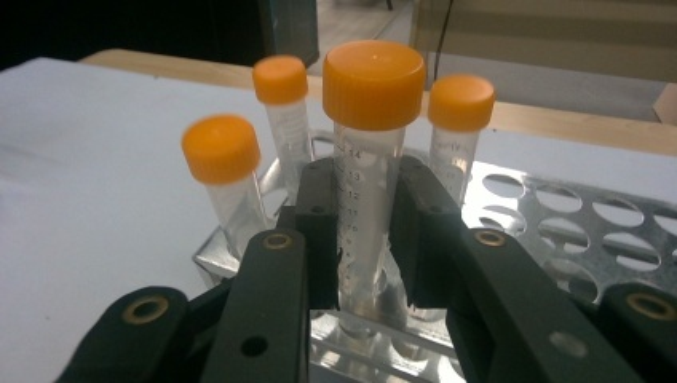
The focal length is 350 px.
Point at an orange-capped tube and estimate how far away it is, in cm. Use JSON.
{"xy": [219, 144], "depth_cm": 9.4}
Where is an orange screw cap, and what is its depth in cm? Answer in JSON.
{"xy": [462, 91], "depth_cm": 11.2}
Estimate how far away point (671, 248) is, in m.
0.131
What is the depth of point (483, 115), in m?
0.111
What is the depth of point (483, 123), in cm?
11.3
